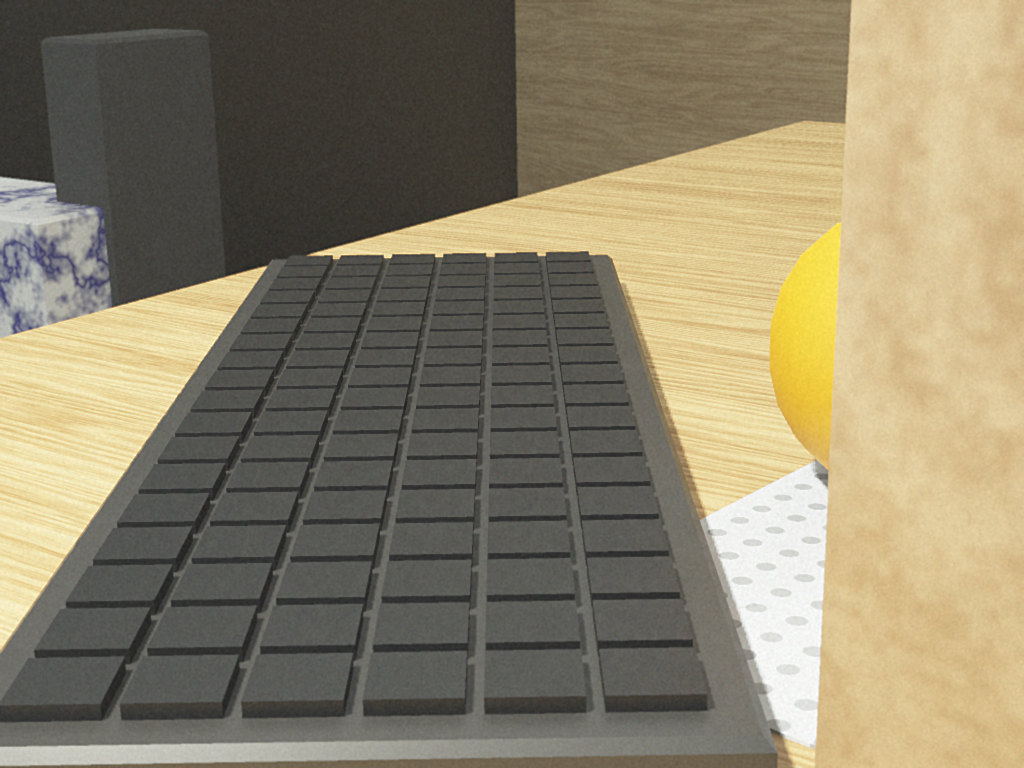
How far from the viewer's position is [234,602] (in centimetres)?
27.2

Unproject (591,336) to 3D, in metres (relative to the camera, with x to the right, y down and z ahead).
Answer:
(0.023, -0.014, 0.443)

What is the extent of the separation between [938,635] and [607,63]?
3914mm

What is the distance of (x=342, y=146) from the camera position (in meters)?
3.971

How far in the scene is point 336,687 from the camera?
0.786 ft

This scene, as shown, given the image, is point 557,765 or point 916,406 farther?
point 557,765

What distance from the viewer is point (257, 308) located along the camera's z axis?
482 mm

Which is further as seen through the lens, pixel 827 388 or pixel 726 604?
pixel 827 388

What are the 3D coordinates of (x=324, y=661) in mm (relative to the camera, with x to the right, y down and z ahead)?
(-31, 46, 248)

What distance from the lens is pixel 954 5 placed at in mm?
178

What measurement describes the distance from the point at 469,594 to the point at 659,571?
3.6 cm

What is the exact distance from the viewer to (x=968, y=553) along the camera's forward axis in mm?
193

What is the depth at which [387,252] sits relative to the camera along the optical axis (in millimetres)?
647

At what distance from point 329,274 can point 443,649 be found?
1.001 ft

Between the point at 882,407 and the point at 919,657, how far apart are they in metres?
0.034

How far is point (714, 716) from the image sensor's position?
0.235 meters

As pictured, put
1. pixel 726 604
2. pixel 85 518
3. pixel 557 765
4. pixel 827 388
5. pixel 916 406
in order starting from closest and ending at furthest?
pixel 916 406 < pixel 557 765 < pixel 726 604 < pixel 827 388 < pixel 85 518

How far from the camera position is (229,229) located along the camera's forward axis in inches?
149.82

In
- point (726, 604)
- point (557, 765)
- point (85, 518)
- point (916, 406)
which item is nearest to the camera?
point (916, 406)

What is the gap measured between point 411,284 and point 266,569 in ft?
0.780

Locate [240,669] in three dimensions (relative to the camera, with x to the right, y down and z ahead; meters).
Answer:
(-0.045, 0.048, 0.252)
